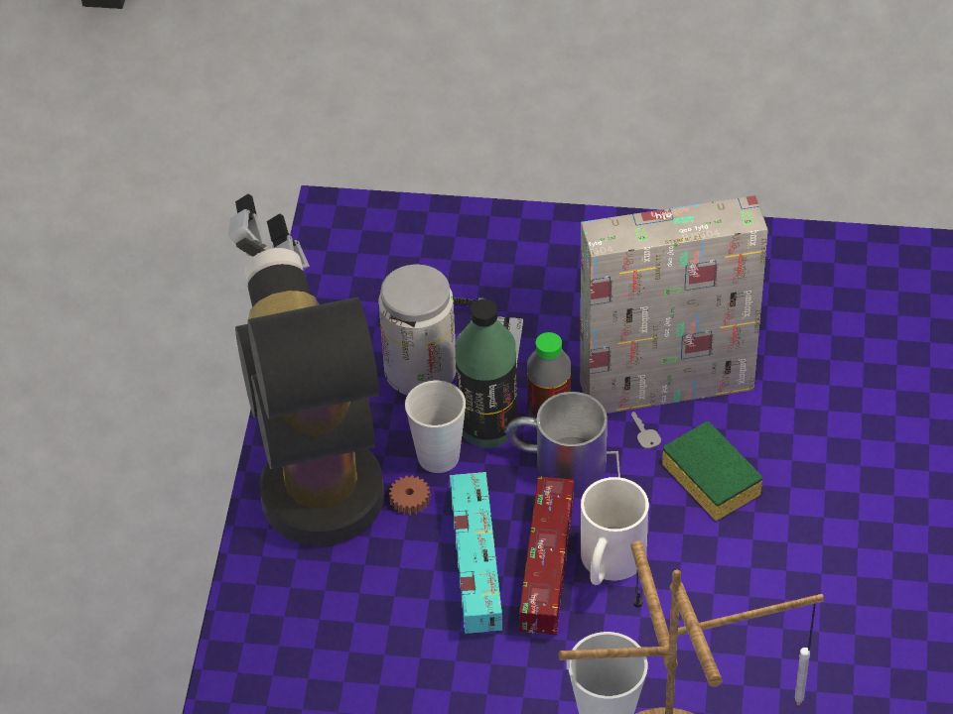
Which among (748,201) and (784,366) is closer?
(748,201)

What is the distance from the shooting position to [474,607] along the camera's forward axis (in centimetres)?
285.8

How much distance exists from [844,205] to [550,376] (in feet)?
4.880

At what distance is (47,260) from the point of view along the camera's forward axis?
4.323 metres

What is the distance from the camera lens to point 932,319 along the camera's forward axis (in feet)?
10.354

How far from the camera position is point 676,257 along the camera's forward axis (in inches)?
113.60

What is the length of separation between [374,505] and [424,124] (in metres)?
1.650

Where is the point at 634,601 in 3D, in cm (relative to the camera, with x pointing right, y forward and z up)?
(16.8, 276.6, -26.0)

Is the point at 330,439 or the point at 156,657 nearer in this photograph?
the point at 330,439

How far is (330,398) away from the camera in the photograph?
269.6 centimetres

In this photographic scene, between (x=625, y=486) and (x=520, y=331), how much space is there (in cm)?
33.3

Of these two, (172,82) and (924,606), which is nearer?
(924,606)

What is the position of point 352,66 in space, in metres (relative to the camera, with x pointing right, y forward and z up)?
(-0.219, 4.605, 0.513)

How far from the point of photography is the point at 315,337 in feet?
8.774

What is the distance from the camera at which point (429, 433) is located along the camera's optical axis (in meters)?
2.955

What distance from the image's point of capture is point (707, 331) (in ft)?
9.820

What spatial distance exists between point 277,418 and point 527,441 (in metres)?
0.359
